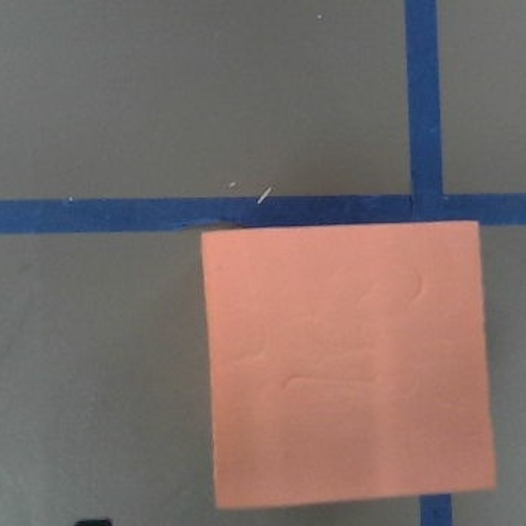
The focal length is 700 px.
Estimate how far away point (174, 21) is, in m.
0.207
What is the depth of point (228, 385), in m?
0.149
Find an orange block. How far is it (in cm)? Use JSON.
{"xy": [348, 363], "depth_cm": 15.0}
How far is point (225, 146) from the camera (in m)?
0.208
